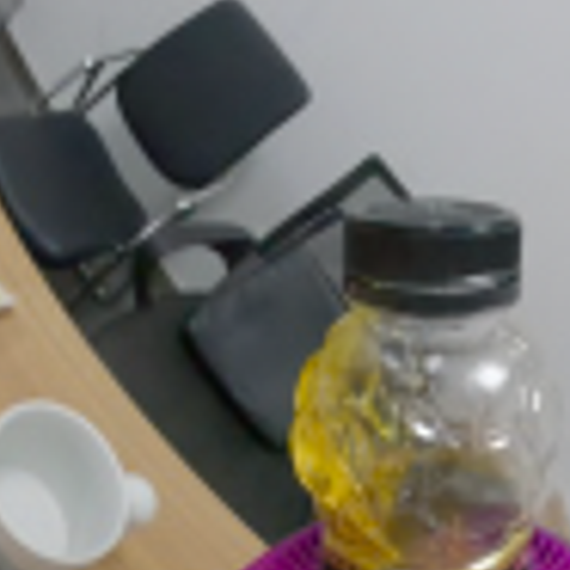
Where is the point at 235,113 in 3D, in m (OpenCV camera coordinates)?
(-0.129, -0.393, 1.199)

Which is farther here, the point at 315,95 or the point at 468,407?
the point at 315,95

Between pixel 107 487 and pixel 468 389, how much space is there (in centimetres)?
25.3

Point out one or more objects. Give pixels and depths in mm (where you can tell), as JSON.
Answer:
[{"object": "clear plastic bottle", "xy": [419, 425]}, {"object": "white cup", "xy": [45, 493], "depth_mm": 295}]

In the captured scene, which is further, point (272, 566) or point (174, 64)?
point (174, 64)

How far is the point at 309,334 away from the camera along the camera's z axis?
0.98 metres

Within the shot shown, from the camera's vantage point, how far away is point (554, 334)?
4.563 feet

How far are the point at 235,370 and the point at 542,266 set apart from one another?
90.5cm

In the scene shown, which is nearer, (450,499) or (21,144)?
(450,499)

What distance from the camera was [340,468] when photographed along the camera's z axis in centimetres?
9.2

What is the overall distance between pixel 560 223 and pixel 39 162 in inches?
51.22

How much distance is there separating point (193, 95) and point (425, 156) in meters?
0.63

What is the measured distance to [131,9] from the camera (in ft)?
4.96

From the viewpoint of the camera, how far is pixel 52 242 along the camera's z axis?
0.95 metres

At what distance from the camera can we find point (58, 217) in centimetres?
99.6

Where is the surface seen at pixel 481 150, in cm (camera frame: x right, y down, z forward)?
(50.2, -36.7, 132.2)

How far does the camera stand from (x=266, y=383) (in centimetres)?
98.0

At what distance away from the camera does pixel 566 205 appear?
50.56 inches
